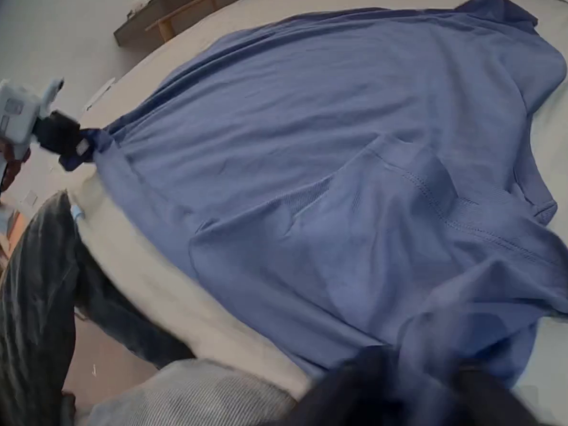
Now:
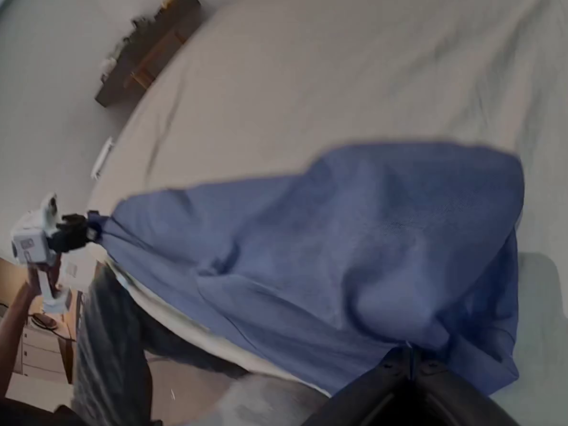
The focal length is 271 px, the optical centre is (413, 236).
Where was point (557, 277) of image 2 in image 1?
out of view
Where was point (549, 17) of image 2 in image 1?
out of view
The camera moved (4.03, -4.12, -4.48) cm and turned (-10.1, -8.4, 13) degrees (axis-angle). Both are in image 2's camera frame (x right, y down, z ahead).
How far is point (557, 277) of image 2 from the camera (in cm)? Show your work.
Match in image 1: out of view, so can't triangulate
Depth by eye ~ 16.8 cm
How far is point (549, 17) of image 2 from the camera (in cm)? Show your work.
Match in image 1: out of view, so can't triangulate
Depth by eye ~ 25.8 cm
